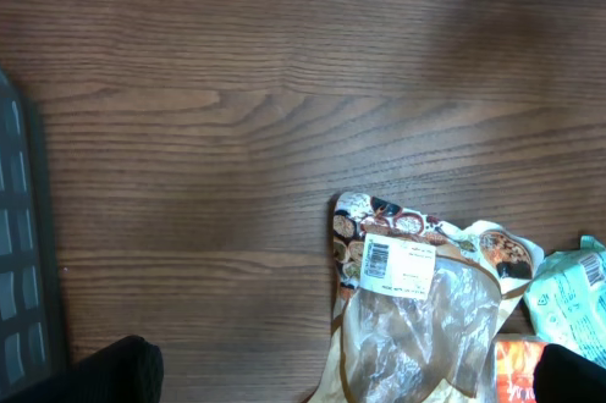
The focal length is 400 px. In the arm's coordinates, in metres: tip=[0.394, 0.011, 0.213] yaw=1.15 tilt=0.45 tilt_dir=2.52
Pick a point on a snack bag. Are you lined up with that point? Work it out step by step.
Snack bag: at (583, 315)
Spot straight below the gripper: (317, 259)
Gap right in the picture ≈ 0.210 m
Gap up in the picture ≈ -0.044 m
Picture right, in the arm's axes = (cos(yaw), sin(yaw)) = (cos(1.15), sin(1.15)) = (0.408, 0.913)
Picture up, in the arm's axes = (-sin(yaw), cos(yaw)) = (-0.913, 0.408)
Move = gap right × picture right + gap up × picture up = 0.210 × (0.408, 0.913) + (-0.044) × (-0.913, 0.408) = (0.126, 0.174) m
Goal = tip + move = (0.394, 0.011) + (0.126, 0.174) = (0.520, 0.185) m
Distance to move = √(0.126² + 0.174²) = 0.215 m
Lined up (within 0.02 m)? 0.215 ≥ 0.02, so no
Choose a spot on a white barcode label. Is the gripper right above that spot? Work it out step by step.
White barcode label: at (398, 261)
Spot straight below the gripper: (317, 259)
Gap right in the picture ≈ 0.054 m
Gap up in the picture ≈ 0.003 m
Picture right, in the arm's axes = (cos(yaw), sin(yaw)) = (cos(1.15), sin(1.15)) = (0.408, 0.913)
Picture up, in the arm's axes = (-sin(yaw), cos(yaw)) = (-0.913, 0.408)
Move = gap right × picture right + gap up × picture up = 0.054 × (0.408, 0.913) + 0.003 × (-0.913, 0.408) = (0.019, 0.051) m
Goal = tip + move = (0.394, 0.011) + (0.019, 0.051) = (0.413, 0.062) m
Distance to move = √(0.019² + 0.051²) = 0.054 m
Lined up (within 0.02 m)? 0.054 ≥ 0.02, so no
